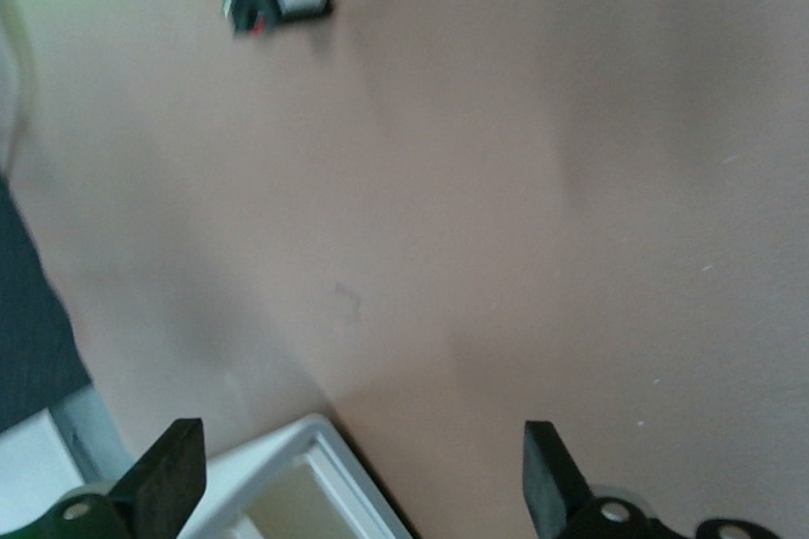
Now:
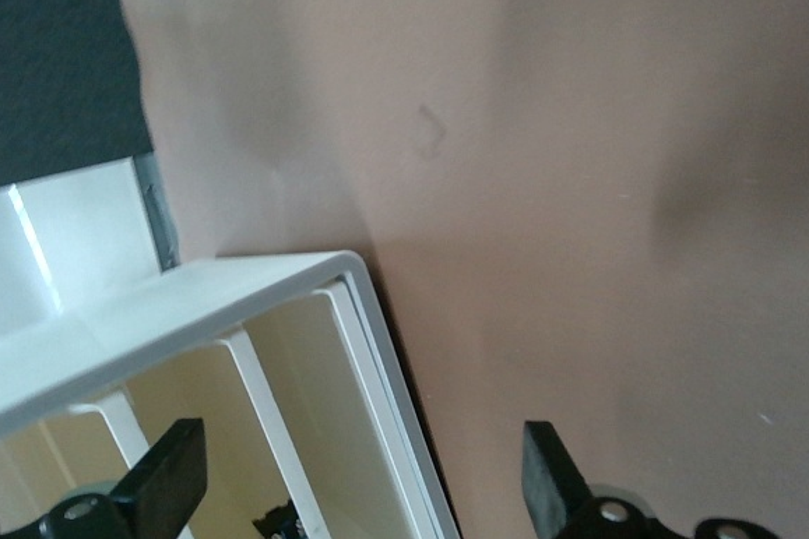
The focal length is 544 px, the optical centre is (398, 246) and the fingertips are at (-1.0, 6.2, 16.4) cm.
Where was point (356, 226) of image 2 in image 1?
[313, 393]
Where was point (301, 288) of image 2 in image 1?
[283, 459]
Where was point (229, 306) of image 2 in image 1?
[228, 495]
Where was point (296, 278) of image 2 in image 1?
[278, 451]
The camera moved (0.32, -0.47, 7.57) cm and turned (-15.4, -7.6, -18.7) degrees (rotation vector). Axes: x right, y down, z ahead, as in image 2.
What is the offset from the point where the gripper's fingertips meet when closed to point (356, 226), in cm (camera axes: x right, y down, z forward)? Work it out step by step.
Match in image 1: (313, 393)
Lens distortion: small, but the shift is too small to rely on once the turn is undone
Estimated depth ≈ 34.5 cm
Right of the camera = (x - centre x) · depth / focal length = (356 - 398) · 34.5 / 544 = -2.7 cm
Down from the camera = (y - centre y) · depth / focal length = (226 - 246) · 34.5 / 544 = -1.3 cm
Offset = (right, down, depth) - fingertips = (-2.7, -1.3, 34.5) - (-1.0, 6.2, 16.4) = (-1.7, -7.5, 18.1) cm
If I closed now, would that point be between the fingertips? no
